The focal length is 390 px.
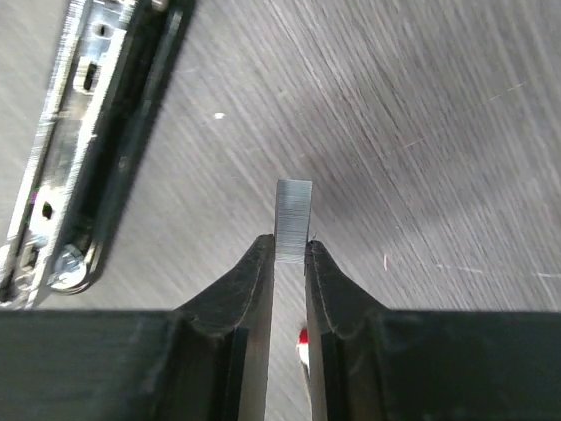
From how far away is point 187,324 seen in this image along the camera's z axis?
40 millimetres

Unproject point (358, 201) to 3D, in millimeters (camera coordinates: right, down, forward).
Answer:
(33, -4, 164)

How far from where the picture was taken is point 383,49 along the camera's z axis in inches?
5.43

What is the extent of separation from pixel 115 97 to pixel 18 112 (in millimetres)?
61

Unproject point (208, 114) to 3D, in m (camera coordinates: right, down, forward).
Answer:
(-0.028, -0.038, 0.156)

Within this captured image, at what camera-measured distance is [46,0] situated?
0.144m

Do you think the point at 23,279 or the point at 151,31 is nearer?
the point at 151,31

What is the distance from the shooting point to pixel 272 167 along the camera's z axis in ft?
0.533

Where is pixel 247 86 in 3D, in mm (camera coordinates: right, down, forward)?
(-13, -48, 149)

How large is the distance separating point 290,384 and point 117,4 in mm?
193

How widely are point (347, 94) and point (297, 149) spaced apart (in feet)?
0.095

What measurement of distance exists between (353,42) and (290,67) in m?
0.024

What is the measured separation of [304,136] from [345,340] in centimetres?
12.1

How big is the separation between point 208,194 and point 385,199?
7.6cm

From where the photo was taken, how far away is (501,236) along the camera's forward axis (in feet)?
0.538

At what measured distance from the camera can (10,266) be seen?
0.506 ft

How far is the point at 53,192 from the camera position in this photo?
0.481 ft

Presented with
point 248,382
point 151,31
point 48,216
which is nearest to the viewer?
point 248,382

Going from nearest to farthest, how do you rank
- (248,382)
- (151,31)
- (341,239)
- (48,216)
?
1. (248,382)
2. (151,31)
3. (48,216)
4. (341,239)

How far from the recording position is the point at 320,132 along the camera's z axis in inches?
6.06

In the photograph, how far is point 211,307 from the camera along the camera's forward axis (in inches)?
3.23

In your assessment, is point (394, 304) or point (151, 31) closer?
point (151, 31)

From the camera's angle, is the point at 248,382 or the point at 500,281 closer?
the point at 248,382
